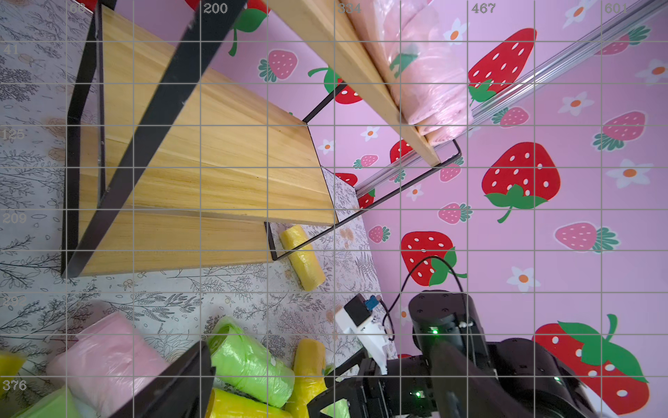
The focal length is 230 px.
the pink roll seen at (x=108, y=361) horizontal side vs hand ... Left
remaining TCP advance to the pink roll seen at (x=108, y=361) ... 8.6cm
